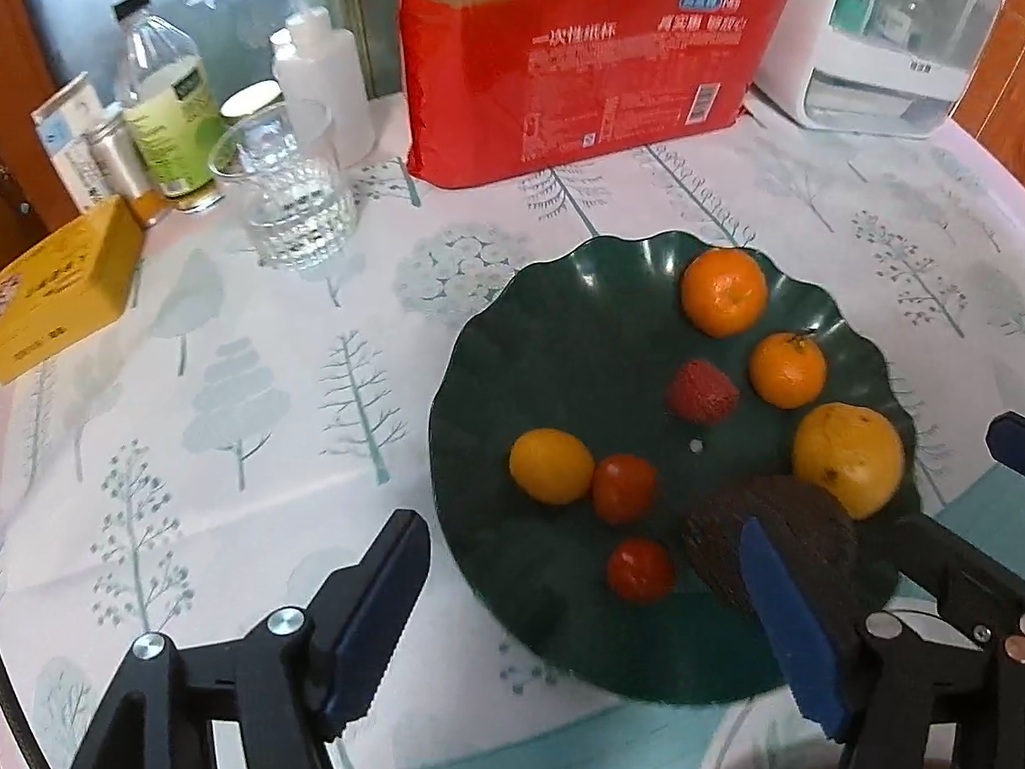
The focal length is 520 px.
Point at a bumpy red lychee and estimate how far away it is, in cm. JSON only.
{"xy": [702, 391], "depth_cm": 22.8}
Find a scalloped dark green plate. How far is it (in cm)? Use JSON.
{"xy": [547, 321], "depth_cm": 26.6}
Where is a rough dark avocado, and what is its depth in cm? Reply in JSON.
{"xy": [720, 526], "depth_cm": 18.4}
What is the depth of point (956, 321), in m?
0.31
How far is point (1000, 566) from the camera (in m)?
0.09
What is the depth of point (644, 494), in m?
0.21
